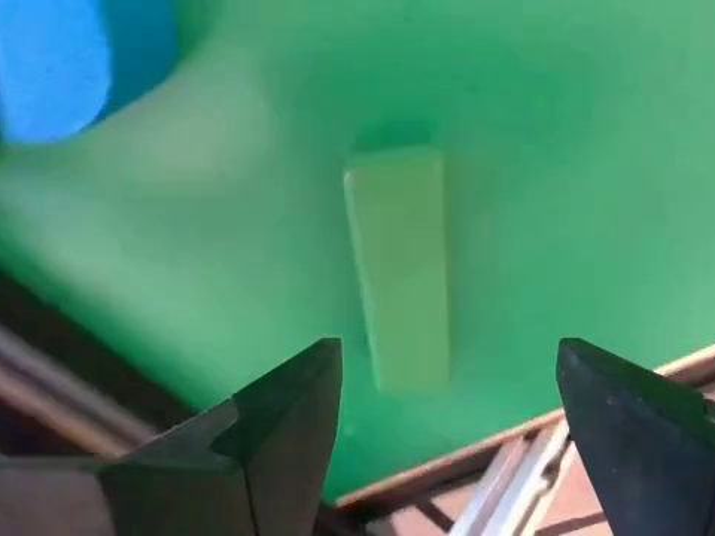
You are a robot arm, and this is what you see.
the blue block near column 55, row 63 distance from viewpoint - 9.2cm
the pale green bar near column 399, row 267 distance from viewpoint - 14.0cm
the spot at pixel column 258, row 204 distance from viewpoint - 13.7cm
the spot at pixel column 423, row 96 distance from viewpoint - 11.5cm
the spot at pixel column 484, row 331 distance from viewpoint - 15.7cm
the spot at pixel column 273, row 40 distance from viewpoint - 11.2cm
